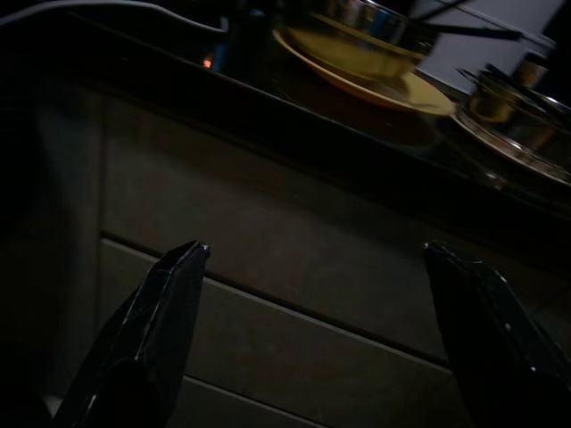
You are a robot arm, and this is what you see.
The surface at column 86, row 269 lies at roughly 44.9 cm from the camera.
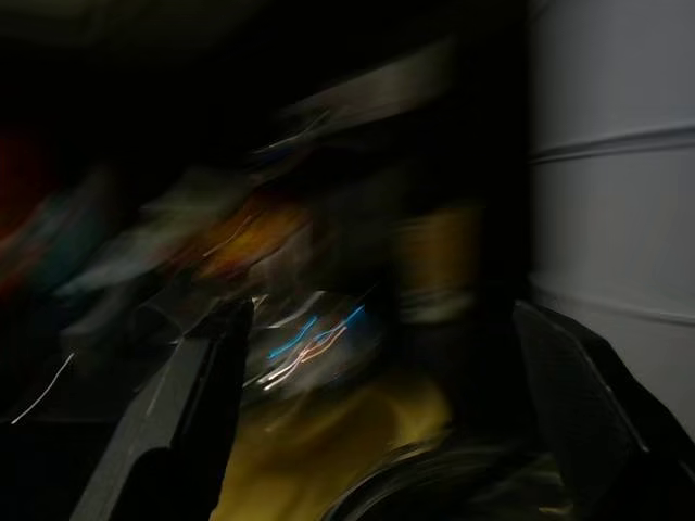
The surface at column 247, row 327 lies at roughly 9.7 cm from the camera.
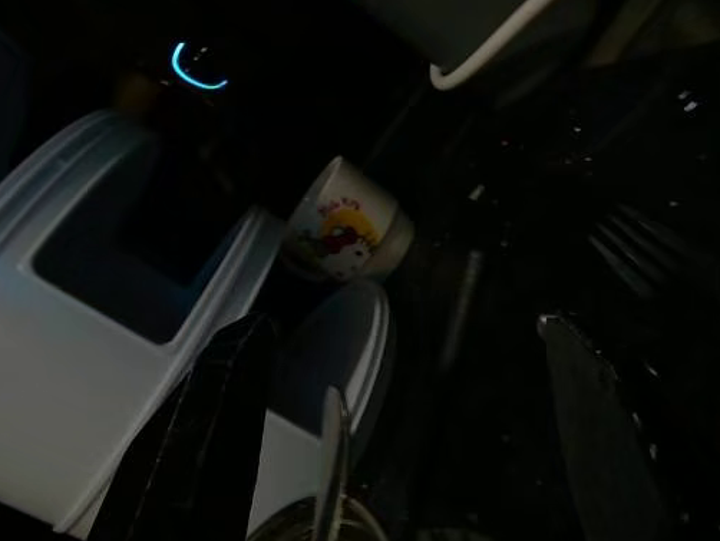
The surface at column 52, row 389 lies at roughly 28.0 cm from the camera.
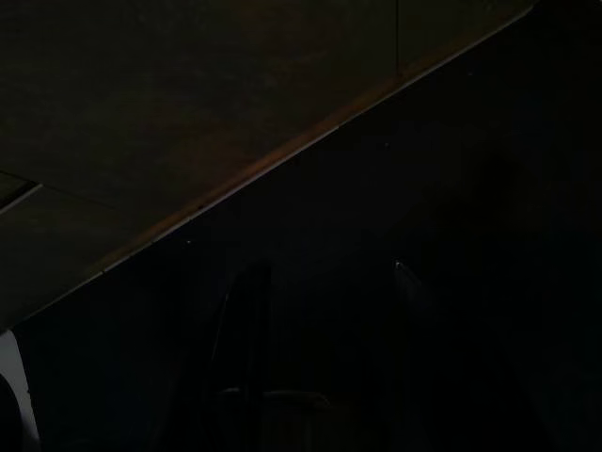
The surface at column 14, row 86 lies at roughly 35.9 cm from the camera.
